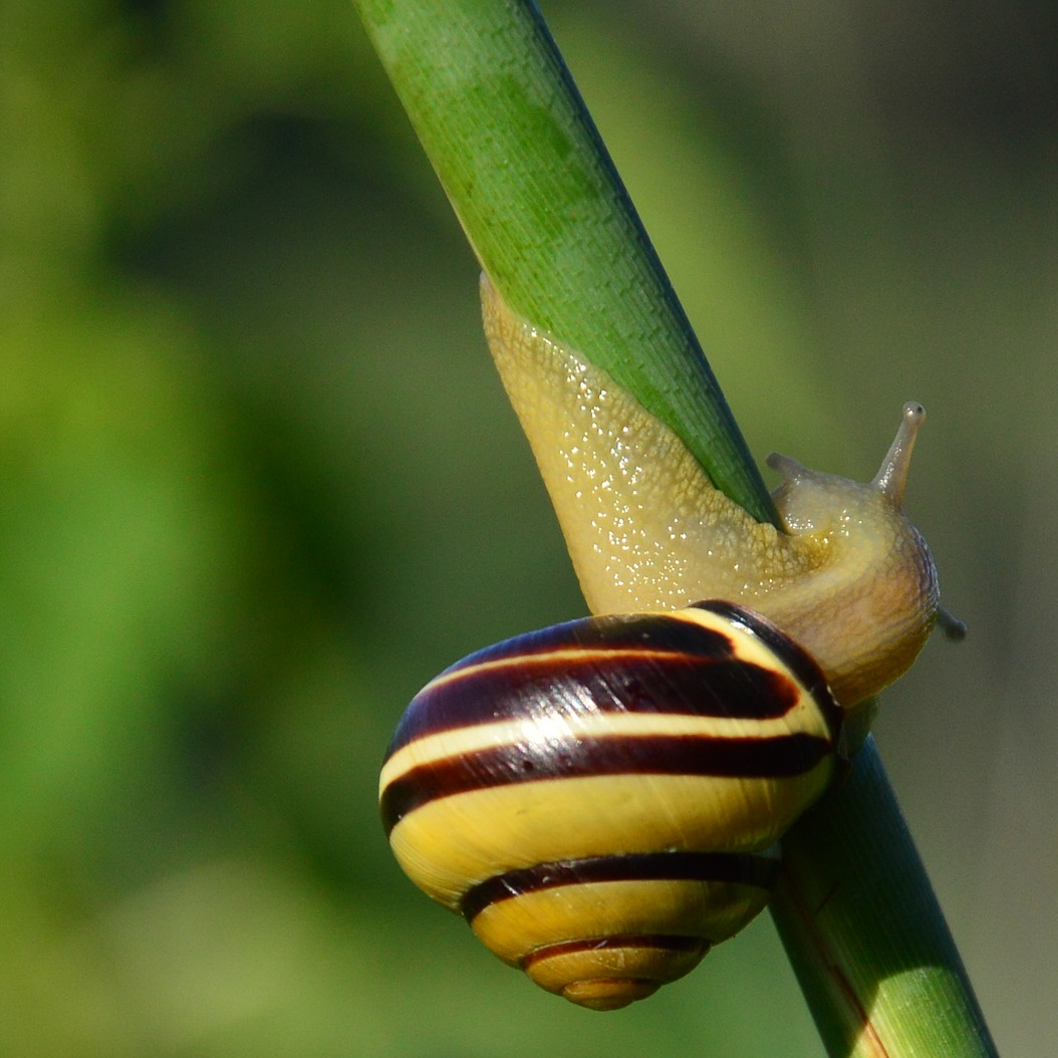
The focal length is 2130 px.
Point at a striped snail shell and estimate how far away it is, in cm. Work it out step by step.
Location: (610, 790)
Edge pixels: (410, 875), (830, 694)
Apparent span = sqrt((830 - 410)^2 + (875 - 694)^2) = 457 px
Physical span: about 2.1 cm
Distance from the camera = focal length * physical span / apparent span = 2130 * 2.1 / 457 = 9.8 cm
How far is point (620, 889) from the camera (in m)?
0.098
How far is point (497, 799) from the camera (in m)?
0.097
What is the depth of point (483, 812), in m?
0.098
